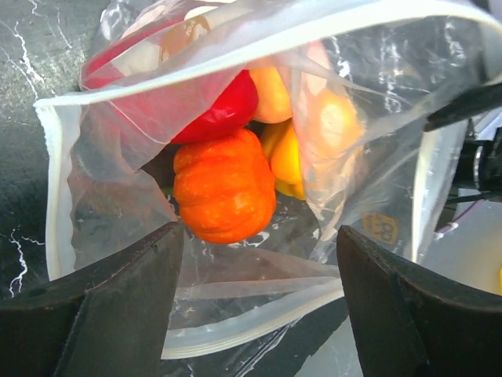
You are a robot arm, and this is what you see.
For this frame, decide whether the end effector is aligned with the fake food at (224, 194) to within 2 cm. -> No.
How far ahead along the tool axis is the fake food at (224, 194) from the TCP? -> 48 mm.
